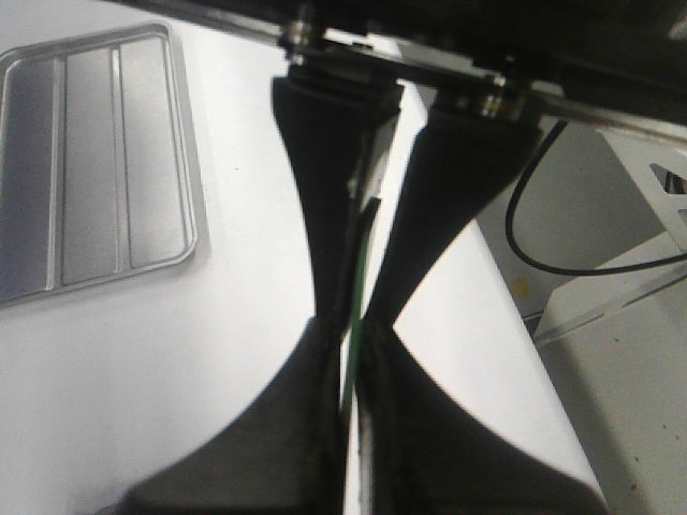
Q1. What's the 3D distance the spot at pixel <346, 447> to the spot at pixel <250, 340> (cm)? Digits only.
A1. 21.2

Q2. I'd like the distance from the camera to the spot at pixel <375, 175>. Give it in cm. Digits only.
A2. 12.1

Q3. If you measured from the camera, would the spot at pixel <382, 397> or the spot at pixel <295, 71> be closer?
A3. spot at pixel <382, 397>

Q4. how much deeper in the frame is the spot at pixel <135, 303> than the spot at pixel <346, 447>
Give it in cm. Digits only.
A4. 21.6

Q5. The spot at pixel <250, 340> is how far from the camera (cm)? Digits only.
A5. 31.6

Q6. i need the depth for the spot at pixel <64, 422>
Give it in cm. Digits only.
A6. 29.6

